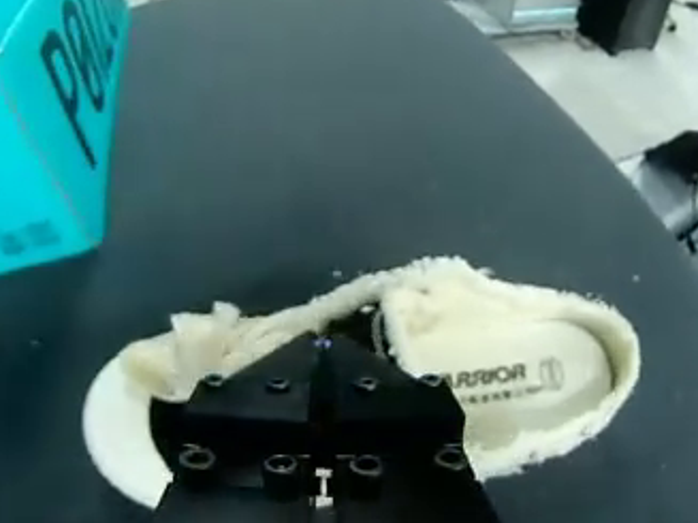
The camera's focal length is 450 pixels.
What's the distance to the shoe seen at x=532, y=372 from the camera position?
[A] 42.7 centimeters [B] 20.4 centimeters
B
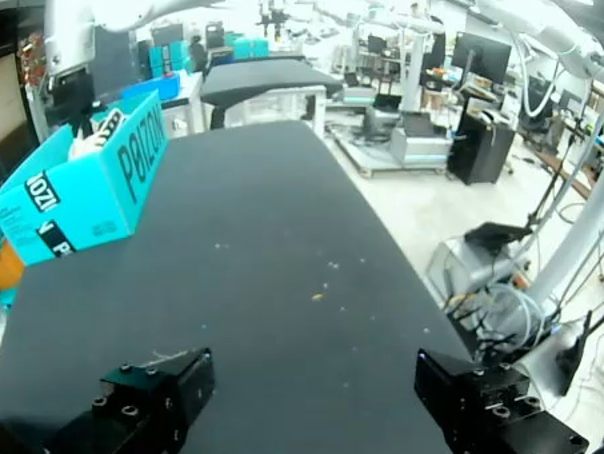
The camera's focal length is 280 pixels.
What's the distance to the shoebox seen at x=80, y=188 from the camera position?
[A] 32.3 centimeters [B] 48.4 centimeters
A
